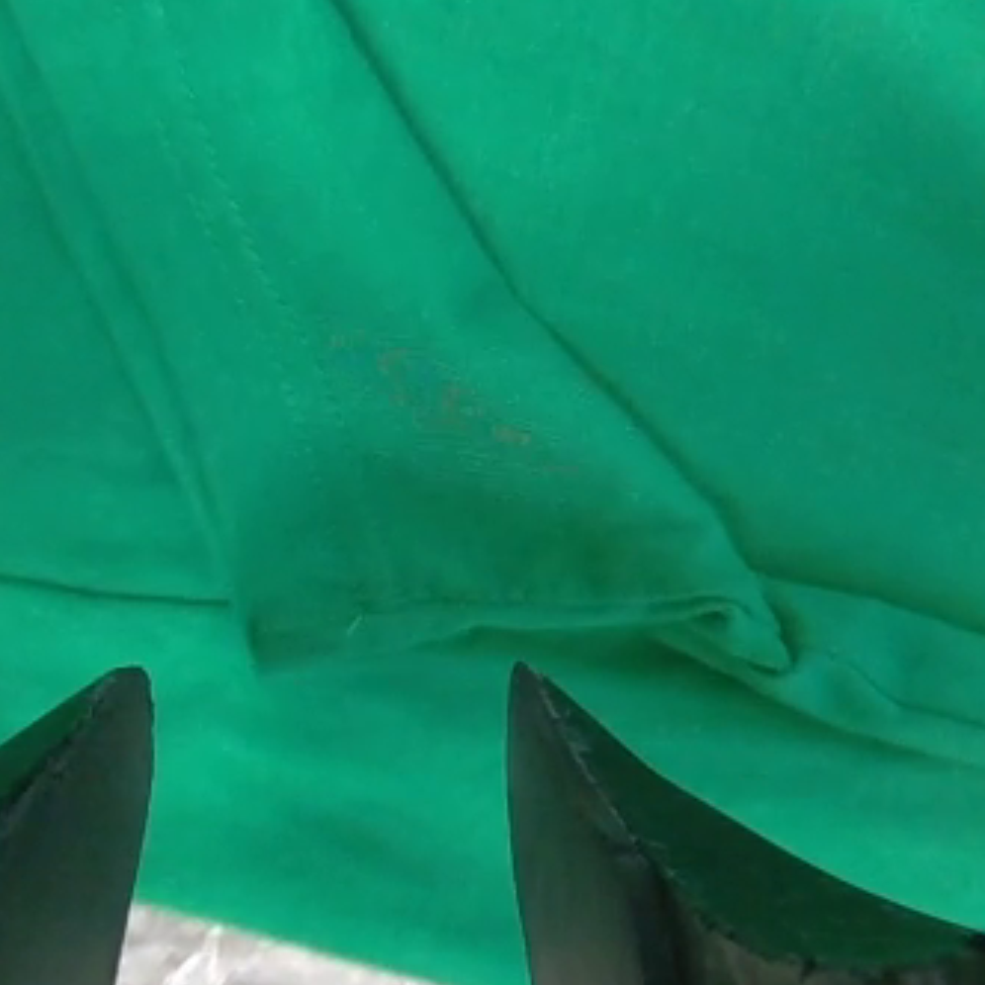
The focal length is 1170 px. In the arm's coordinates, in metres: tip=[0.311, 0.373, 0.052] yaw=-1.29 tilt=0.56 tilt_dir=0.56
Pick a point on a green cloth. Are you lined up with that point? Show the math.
Green cloth: pixel (318, 286)
Where the gripper would land: (369, 606)
Gap right in the picture ~ -0.007 m
Gap up in the picture ~ 0.049 m
Picture right, in the arm's axes = (cos(yaw), sin(yaw)) = (cos(-1.29), sin(-1.29)) = (0.277, -0.961)
Picture up, in the arm's axes = (-sin(yaw), cos(yaw)) = (0.961, 0.277)
Move = gap right * picture right + gap up * picture up = -0.007 * (0.277, -0.961) + 0.049 * (0.961, 0.277) = (0.045, 0.020) m
Target = tip + move = (0.311, 0.373) + (0.045, 0.020) = (0.356, 0.393) m
Distance to move = sqrt(0.045**2 + 0.020**2) = 0.049 m
Lined up (within 0.02 m)? 0.049 >= 0.02, so no
